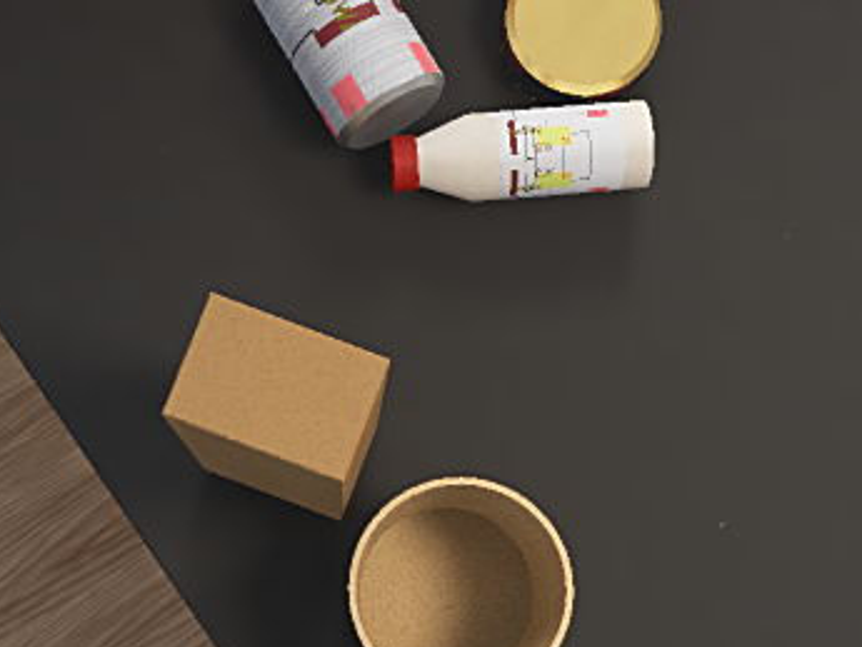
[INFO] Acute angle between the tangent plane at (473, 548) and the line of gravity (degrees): 90
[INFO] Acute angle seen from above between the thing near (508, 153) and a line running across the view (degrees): 5
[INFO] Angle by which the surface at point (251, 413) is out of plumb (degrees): 90
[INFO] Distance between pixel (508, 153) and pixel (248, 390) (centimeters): 25.0
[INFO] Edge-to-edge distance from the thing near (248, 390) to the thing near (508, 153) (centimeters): 12.2
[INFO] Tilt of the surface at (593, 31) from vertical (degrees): 90
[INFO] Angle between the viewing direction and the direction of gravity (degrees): 13
